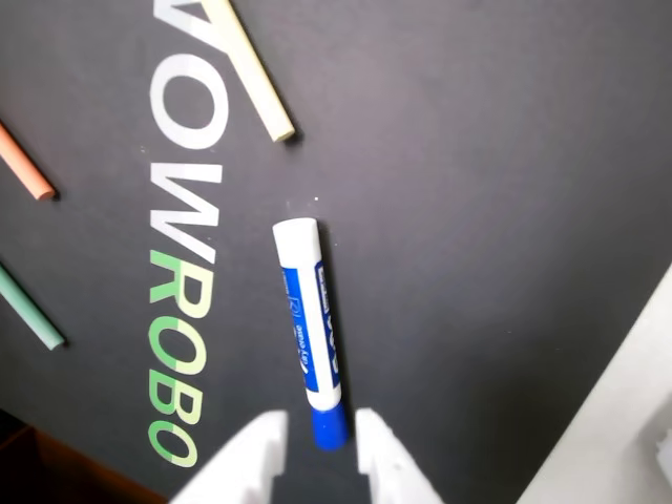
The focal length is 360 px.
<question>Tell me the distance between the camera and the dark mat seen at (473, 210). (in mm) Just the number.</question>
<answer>139</answer>
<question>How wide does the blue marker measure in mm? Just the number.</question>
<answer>16</answer>
